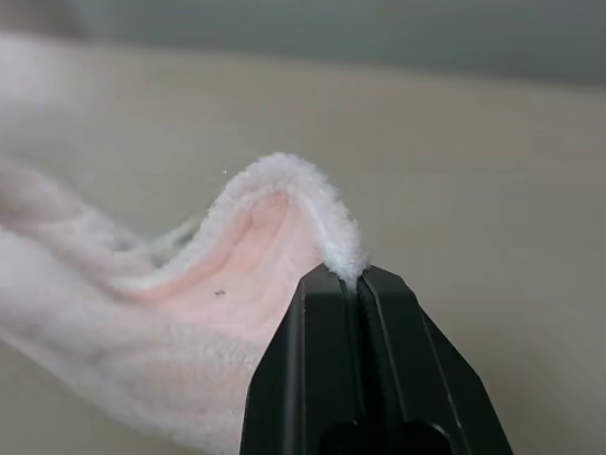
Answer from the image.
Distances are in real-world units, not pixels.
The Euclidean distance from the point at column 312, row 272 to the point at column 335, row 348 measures 26 mm.
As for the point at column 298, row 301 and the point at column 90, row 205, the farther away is the point at column 90, row 205.
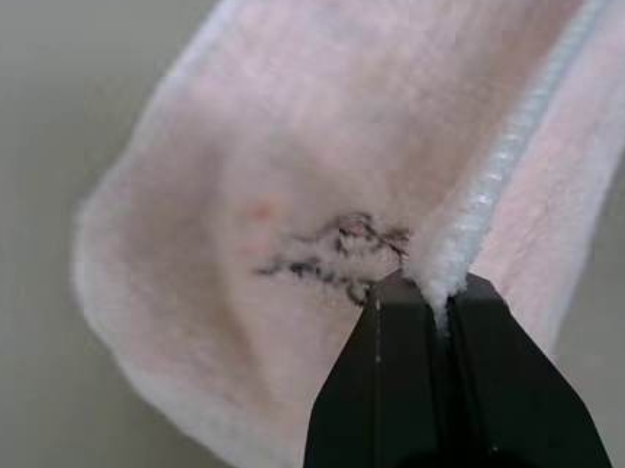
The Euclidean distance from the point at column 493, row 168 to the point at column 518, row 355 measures 34 mm.
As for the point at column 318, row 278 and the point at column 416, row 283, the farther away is the point at column 318, row 278.
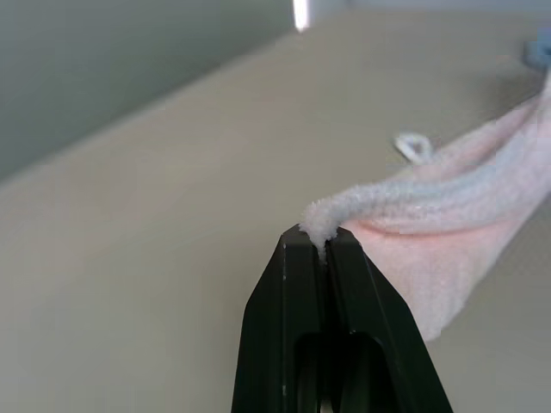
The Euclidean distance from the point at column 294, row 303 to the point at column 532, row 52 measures 547 mm.
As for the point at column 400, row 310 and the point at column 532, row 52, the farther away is the point at column 532, row 52.
